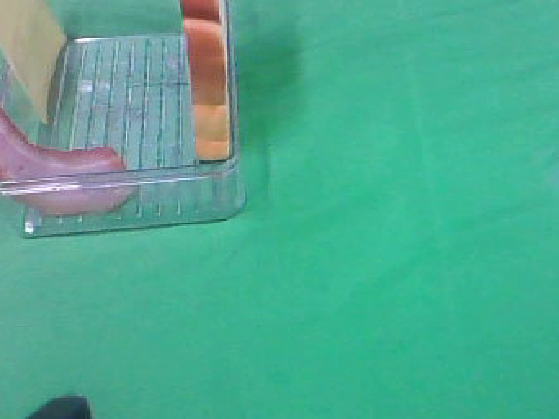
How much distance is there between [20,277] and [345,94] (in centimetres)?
22.6

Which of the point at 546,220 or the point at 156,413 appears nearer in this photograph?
the point at 156,413

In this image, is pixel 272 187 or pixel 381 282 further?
pixel 272 187

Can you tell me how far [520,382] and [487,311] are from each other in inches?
1.64

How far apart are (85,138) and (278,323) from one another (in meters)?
0.18

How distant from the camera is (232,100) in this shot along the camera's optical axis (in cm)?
47.3

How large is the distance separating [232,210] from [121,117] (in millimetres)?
110

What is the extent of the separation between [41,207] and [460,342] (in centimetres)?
23.7

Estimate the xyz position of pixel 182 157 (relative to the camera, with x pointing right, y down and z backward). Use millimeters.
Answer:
(-58, -31, -496)

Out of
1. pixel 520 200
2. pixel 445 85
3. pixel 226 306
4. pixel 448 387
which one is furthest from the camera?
pixel 445 85

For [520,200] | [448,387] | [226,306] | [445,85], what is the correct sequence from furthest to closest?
[445,85], [520,200], [226,306], [448,387]

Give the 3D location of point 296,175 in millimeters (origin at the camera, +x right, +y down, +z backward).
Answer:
(10, -20, -481)

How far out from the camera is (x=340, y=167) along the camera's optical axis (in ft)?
1.58

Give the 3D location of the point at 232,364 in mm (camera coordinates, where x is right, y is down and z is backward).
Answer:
(-23, 76, -402)

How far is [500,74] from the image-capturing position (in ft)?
1.74

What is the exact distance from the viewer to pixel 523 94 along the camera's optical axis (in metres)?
0.52

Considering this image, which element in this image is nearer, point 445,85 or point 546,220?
point 546,220

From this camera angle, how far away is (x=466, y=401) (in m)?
0.38

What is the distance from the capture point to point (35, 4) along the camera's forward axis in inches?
21.10

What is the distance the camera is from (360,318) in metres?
0.41

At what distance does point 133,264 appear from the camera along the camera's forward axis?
0.45 meters

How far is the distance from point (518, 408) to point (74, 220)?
0.847 feet

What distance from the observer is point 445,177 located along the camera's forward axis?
474 mm
